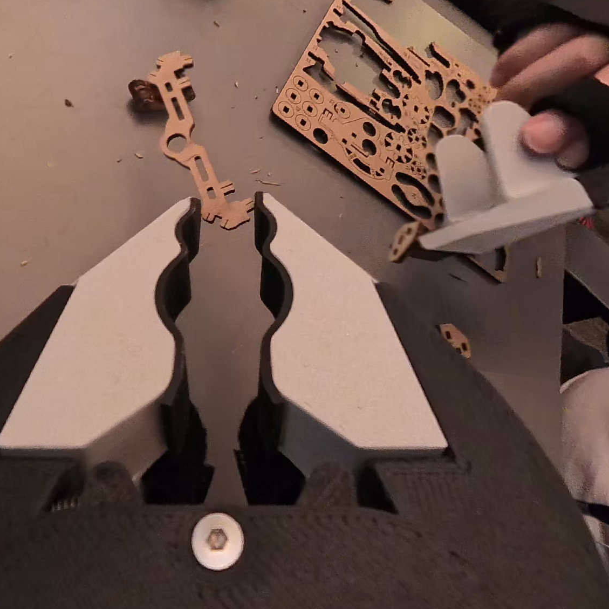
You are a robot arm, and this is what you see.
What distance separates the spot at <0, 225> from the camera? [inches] 5.8 inches.
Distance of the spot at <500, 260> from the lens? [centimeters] 30.4 centimeters.
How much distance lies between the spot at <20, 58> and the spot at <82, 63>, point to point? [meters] 0.027 meters.
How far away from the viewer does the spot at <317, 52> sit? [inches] 9.9 inches.
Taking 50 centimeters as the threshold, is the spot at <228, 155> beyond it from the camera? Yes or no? No.
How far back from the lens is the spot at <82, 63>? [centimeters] 17.6 centimeters.
